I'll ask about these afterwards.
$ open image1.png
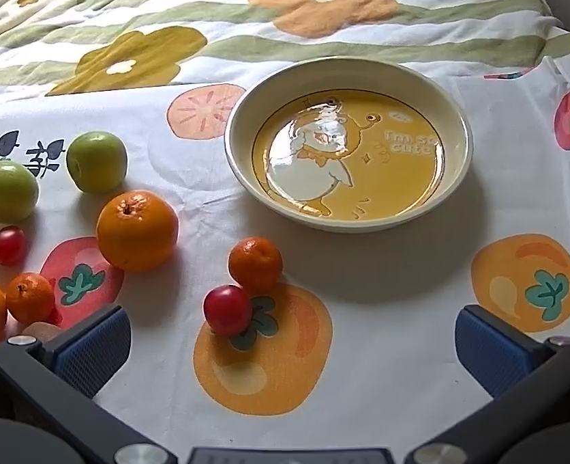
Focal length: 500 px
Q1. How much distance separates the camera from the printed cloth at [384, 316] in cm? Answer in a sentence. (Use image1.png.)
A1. The range from the camera to the printed cloth at [384, 316] is 33.6 cm.

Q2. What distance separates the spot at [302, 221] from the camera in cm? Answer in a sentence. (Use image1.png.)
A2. Along the camera's viewing axis, the spot at [302, 221] is 34.7 cm out.

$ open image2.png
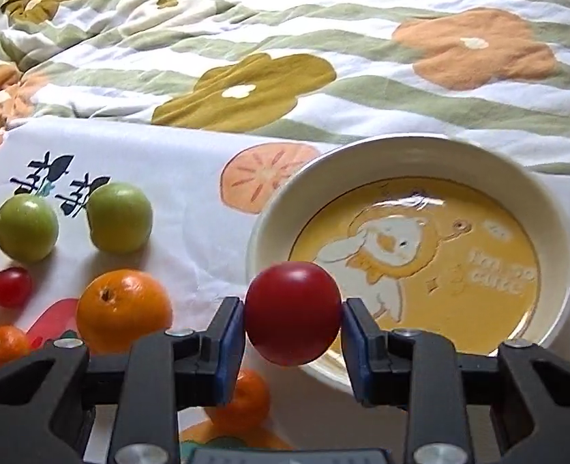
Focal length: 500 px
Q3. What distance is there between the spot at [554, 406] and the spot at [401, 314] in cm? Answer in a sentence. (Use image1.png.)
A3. Between the spot at [554, 406] and the spot at [401, 314], the distance is 27.1 cm.

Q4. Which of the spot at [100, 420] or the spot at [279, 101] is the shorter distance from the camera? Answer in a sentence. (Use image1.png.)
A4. In the comparison between the spot at [100, 420] and the spot at [279, 101], the closer to the camera is the spot at [100, 420].

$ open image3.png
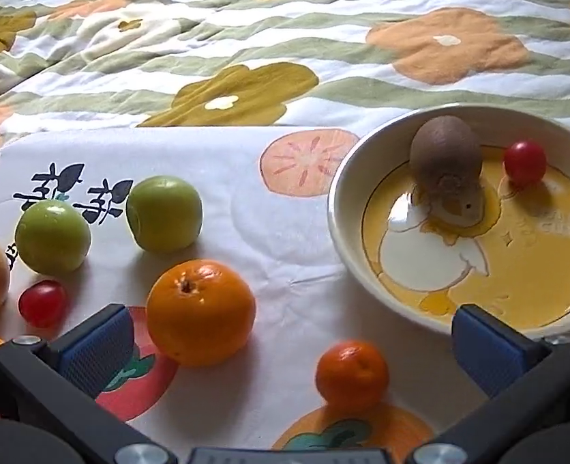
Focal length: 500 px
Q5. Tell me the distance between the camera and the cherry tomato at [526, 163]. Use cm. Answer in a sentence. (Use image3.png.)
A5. In camera coordinates, the cherry tomato at [526, 163] has a depth of 31.4 cm.

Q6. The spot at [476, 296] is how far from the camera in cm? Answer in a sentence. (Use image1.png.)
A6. The depth of the spot at [476, 296] is 33.9 cm.

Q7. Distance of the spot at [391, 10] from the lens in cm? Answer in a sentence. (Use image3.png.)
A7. The estimated depth of the spot at [391, 10] from the camera is 92.9 cm.

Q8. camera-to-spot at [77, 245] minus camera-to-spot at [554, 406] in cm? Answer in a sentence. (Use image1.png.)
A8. The depth of the spot at [77, 245] minus the depth of the spot at [554, 406] comes out to 31.7 cm.

